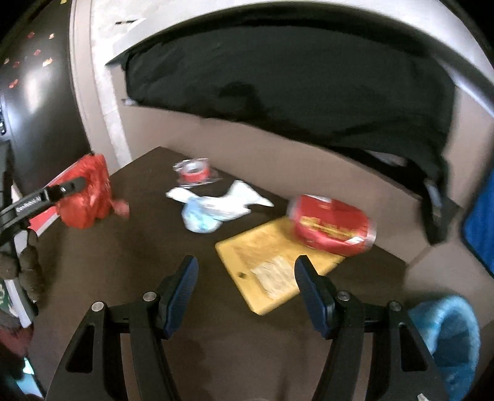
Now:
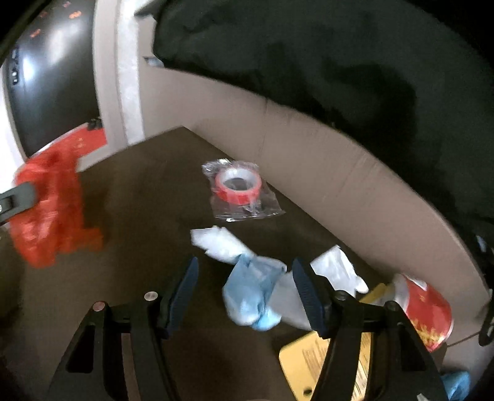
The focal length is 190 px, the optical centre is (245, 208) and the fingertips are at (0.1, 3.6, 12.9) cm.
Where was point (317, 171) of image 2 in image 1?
[237, 149]
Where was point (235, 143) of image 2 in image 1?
[192, 148]
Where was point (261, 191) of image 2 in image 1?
[208, 171]
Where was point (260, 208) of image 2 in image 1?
[207, 179]
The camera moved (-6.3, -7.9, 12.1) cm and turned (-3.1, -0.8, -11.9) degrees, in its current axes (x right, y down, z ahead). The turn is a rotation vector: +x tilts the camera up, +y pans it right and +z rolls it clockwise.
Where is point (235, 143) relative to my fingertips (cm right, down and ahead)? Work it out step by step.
In image 1: (192, 148)
Lens distortion: too large to triangulate
Depth by eye ≈ 25.5 cm
Right of the camera ≈ -1.4 cm
Down from the camera ≈ -9.1 cm
From the fingertips = (right, down, depth) - fingertips = (-1.4, -9.1, 25.5) - (0.1, 3.6, 12.9) = (-1.5, -12.7, 12.6) cm
Is that point where the fingertips would close? no
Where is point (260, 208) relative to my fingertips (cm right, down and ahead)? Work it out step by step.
In image 1: (207, 179)
Lens distortion: too large to triangulate
Depth by eye ≈ 19.6 cm
Right of the camera = (x - centre x) × depth / focal length = (260 - 245) × 19.6 / 190 = 1.5 cm
Down from the camera = (y - centre y) × depth / focal length = (208 - 208) × 19.6 / 190 = 0.0 cm
From the fingertips = (right, down, depth) - fingertips = (1.5, 0.0, 19.6) - (0.1, 3.6, 12.9) = (1.4, -3.6, 6.7) cm
Is that point where the fingertips would close? no
